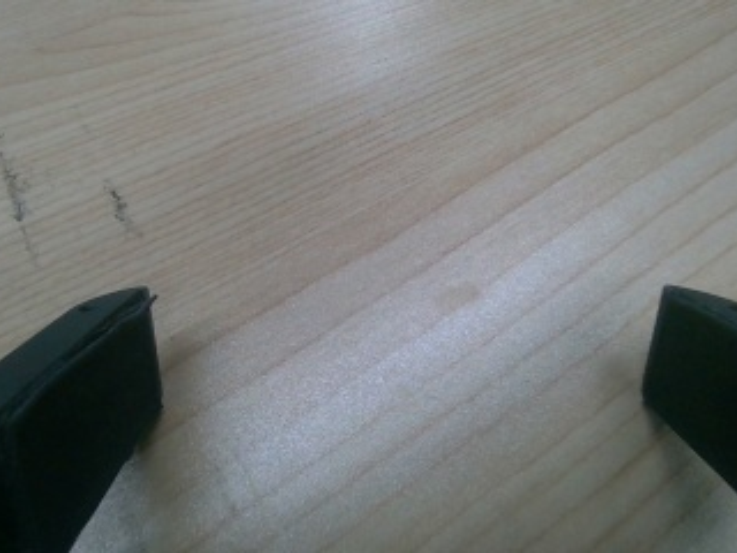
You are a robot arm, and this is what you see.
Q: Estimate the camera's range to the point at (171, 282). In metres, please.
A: about 0.106 m
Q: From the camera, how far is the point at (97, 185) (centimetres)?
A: about 11.6 cm
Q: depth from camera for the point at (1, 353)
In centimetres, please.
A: about 9.7 cm
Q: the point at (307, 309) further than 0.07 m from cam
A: yes
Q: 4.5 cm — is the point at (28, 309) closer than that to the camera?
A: no
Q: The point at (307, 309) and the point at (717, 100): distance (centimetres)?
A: about 12.0 cm
